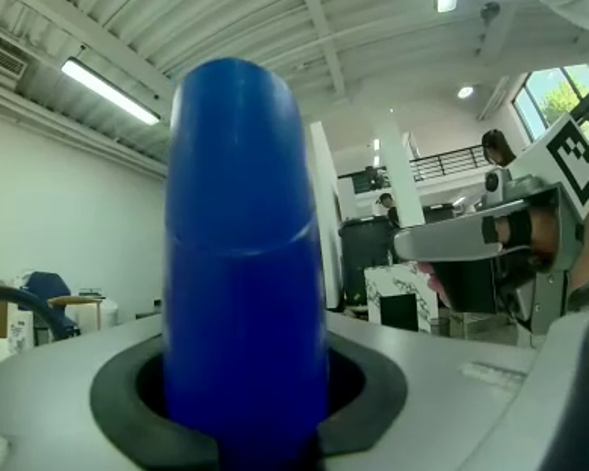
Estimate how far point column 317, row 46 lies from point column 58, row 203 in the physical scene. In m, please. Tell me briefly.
About 3.46 metres, straight-line.
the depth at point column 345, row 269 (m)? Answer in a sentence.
The depth is 2.52 metres.
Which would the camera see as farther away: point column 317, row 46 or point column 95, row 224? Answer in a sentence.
That's point column 95, row 224.
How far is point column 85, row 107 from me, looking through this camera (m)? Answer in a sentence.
The camera is 1.84 metres from point column 85, row 107.
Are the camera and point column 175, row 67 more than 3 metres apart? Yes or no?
No
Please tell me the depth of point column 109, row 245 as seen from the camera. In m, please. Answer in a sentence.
Its depth is about 2.54 metres.
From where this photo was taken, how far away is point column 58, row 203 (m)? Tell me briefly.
Close to 1.82 metres.
